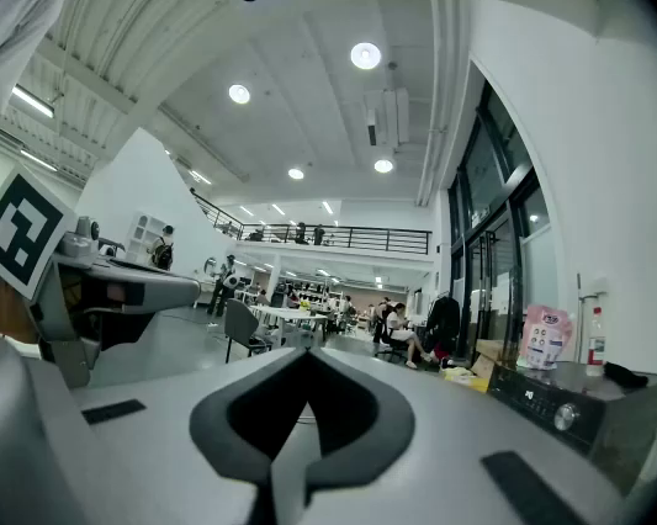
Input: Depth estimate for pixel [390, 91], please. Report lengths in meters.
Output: 2.851 m
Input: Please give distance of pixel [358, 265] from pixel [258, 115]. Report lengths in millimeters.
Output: 5099 mm
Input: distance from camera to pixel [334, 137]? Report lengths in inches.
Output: 169.3 in
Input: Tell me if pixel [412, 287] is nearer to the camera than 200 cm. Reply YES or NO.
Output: NO
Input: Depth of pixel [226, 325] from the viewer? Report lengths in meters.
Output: 1.682 m
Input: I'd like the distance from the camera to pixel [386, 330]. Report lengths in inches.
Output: 144.5 in
